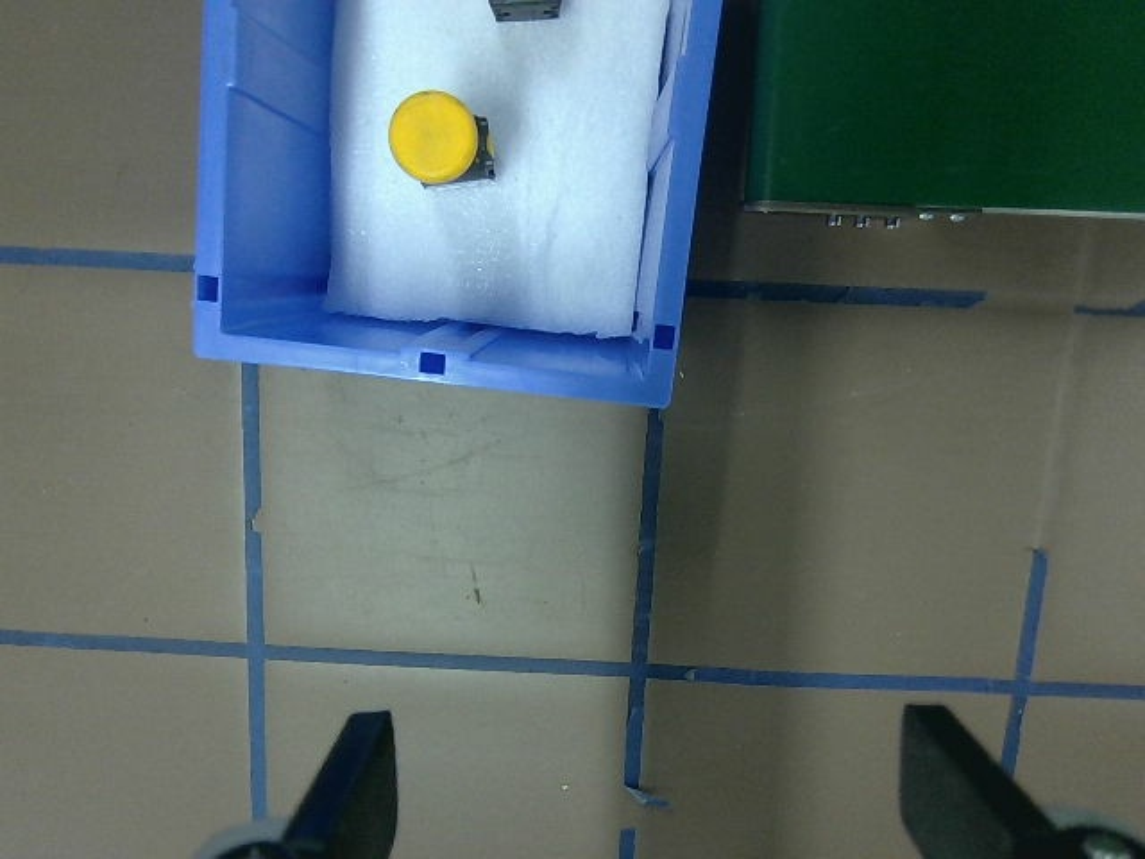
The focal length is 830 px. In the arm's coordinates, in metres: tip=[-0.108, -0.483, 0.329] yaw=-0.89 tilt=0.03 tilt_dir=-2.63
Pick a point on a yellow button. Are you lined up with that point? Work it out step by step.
Yellow button: at (432, 126)
Where the gripper would land: (605, 448)
Error right in the picture ~ -0.074 m
Error up in the picture ~ 0.161 m
Picture right, in the arm's axes = (cos(yaw), sin(yaw)) = (cos(-0.89), sin(-0.89)) = (0.629, -0.777)
Picture up, in the arm's axes = (-sin(yaw), cos(yaw)) = (0.777, 0.629)
Move = error right * picture right + error up * picture up = -0.074 * (0.629, -0.777) + 0.161 * (0.777, 0.629) = (0.079, 0.159) m
Goal = tip + move = (-0.108, -0.483) + (0.079, 0.159) = (-0.029, -0.324) m
Distance to move = sqrt(0.079**2 + 0.159**2) = 0.178 m
Lined up (within 0.02 m)? 0.178 >= 0.02, so no
